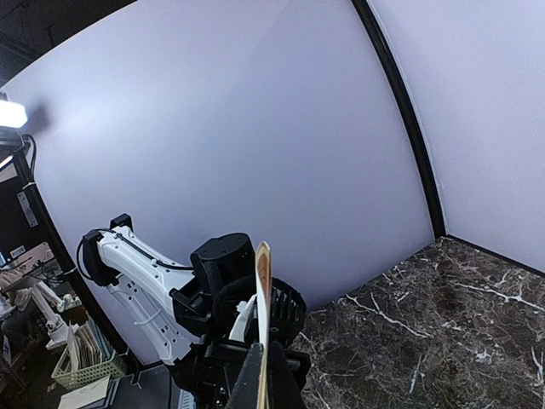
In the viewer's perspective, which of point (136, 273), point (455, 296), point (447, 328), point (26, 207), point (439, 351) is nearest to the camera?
point (136, 273)

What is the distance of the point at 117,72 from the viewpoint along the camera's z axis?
59.9cm

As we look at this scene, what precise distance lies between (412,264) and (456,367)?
368 millimetres

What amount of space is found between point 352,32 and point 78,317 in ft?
4.840

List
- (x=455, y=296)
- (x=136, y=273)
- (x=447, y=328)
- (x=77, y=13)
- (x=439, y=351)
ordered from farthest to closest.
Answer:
1. (x=77, y=13)
2. (x=455, y=296)
3. (x=447, y=328)
4. (x=439, y=351)
5. (x=136, y=273)

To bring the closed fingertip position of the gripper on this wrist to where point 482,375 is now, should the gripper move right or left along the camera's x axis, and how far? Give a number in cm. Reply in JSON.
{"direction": "right", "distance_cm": 35.3}

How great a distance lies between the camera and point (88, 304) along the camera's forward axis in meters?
0.669

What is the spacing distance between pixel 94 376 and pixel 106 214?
0.515 metres

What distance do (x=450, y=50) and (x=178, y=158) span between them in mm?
671

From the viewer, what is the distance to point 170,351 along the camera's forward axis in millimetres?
478

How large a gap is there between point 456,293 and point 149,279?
2.006 feet

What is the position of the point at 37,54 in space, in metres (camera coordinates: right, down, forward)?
(-2.519, -1.668, 2.265)

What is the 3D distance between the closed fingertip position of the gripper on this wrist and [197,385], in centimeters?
52.0

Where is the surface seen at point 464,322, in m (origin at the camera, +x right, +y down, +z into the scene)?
(0.392, 0.229, 0.447)

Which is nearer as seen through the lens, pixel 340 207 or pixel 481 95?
pixel 481 95

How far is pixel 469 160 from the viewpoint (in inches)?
22.96

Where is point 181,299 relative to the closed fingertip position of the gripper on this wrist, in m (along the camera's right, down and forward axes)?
(-0.103, 0.065, 0.246)

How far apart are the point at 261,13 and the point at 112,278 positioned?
68.9 centimetres

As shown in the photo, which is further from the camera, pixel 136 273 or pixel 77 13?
pixel 77 13

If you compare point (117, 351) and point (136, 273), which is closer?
point (136, 273)

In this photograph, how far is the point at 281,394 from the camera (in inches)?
2.48

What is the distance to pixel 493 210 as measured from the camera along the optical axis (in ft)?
1.824

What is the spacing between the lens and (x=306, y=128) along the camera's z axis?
2.295 feet

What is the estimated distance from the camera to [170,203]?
0.676 meters

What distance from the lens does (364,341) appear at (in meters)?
0.543

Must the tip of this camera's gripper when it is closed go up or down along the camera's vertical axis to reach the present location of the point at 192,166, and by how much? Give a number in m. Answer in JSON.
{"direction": "up", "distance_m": 0.143}

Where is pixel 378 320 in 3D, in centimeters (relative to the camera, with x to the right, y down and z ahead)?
(25.4, 25.7, 58.3)
